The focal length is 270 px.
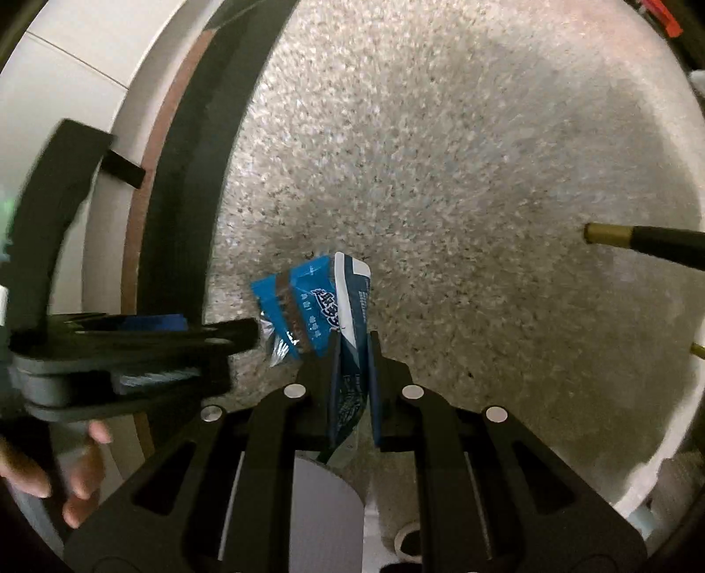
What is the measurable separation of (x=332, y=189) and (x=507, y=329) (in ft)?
0.654

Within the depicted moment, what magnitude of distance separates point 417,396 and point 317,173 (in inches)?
7.94

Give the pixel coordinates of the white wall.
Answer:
[75,57]

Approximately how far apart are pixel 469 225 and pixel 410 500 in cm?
31.4

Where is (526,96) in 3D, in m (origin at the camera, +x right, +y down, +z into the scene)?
(0.185, -0.187, 0.201)

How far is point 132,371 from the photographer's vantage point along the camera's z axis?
6.5 centimetres

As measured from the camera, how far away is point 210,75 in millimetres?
237

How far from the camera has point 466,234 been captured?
8.46 inches

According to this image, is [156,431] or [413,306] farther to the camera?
[156,431]

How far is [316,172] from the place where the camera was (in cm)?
22.6

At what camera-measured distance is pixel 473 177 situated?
21.2cm

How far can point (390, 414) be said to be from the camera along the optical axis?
74mm

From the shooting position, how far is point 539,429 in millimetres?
211

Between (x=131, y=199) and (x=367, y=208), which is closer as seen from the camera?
(x=367, y=208)

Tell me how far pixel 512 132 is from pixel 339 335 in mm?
244

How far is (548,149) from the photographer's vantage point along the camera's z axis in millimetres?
202

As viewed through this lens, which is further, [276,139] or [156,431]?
[156,431]

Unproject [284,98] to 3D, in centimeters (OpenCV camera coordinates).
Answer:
(-7.0, -17.5, 22.7)
